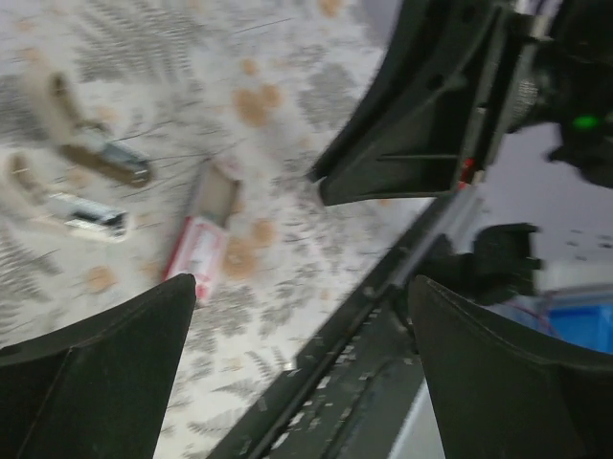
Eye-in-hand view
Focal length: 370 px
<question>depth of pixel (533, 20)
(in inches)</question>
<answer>Estimated at 6.7 inches.</answer>
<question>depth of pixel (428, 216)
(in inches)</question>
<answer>Estimated at 23.7 inches.</answer>
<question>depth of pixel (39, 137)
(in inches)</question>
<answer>Estimated at 10.4 inches.</answer>
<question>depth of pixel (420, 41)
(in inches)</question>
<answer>Estimated at 7.7 inches.</answer>
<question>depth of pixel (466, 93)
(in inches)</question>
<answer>Estimated at 7.5 inches.</answer>
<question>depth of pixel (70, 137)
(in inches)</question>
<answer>Estimated at 10.0 inches.</answer>
